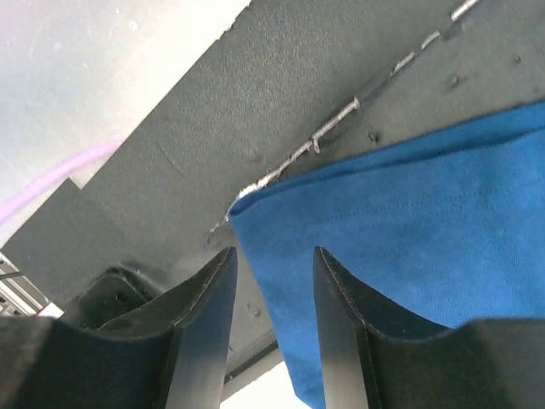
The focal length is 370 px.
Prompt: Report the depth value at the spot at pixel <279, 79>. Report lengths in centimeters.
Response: About 14.8 cm

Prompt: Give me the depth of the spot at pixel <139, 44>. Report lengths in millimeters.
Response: About 152 mm

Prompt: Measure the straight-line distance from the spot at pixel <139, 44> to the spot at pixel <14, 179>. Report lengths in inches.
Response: About 3.7 in

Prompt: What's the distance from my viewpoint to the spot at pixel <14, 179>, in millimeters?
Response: About 181 mm

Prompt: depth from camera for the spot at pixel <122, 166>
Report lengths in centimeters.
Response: About 17.1 cm

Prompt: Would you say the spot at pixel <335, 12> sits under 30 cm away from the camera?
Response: Yes

